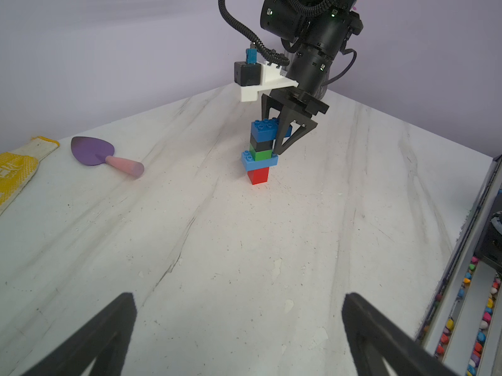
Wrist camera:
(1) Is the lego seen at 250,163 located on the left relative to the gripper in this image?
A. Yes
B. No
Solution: B
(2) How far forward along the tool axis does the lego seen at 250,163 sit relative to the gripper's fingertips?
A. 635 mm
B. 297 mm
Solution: B
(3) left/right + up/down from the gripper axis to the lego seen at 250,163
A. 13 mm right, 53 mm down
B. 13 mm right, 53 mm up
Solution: A
